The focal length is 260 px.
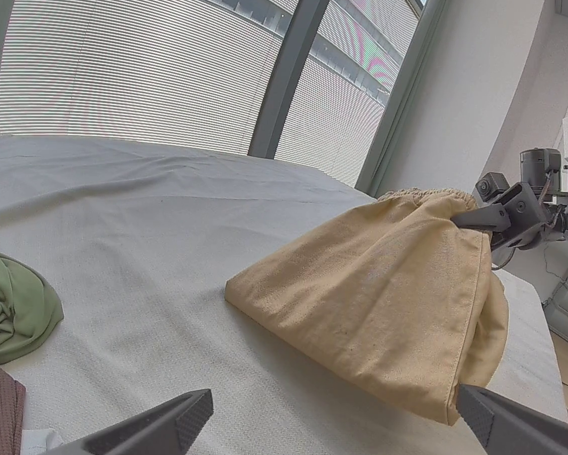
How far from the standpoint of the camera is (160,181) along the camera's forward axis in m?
0.58

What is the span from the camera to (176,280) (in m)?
0.29

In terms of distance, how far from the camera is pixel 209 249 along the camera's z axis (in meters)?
0.37

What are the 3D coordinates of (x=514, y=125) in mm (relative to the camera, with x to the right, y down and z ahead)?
(1920, -963, 1653)

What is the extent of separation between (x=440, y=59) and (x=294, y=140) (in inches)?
55.67

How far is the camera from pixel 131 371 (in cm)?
17.3

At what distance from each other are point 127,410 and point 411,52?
2413 millimetres

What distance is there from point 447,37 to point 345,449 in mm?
2595

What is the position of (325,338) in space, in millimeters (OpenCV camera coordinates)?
(30, 83, 182)

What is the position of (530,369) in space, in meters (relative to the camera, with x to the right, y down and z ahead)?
(0.404, 0.228, 0.269)

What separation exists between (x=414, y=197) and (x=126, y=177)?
0.57 m

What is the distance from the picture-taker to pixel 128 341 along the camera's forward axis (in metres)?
0.20

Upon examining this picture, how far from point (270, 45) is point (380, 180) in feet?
4.32

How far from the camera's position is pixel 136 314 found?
226 millimetres

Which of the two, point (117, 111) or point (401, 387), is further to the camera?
point (117, 111)

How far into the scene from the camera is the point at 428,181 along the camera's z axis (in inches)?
73.11

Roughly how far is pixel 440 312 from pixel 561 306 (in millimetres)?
2491

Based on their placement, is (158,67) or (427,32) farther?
(427,32)

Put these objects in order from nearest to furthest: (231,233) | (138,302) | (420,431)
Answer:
(420,431) < (138,302) < (231,233)

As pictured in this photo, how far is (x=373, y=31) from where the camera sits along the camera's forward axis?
150.8 cm

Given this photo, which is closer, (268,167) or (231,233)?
(231,233)

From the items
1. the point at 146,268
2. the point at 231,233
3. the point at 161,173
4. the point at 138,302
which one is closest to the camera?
the point at 138,302

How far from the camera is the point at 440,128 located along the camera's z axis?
5.752ft
